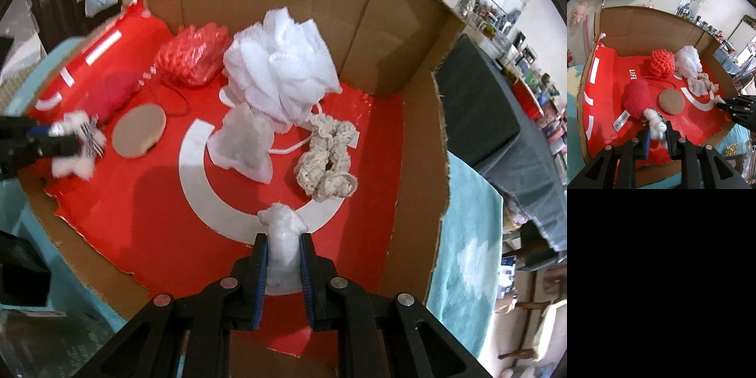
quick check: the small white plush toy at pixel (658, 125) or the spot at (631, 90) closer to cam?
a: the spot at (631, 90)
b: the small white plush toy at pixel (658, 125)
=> b
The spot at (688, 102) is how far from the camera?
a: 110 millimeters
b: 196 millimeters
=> b
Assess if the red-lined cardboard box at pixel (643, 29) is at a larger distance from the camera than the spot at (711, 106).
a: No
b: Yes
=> a
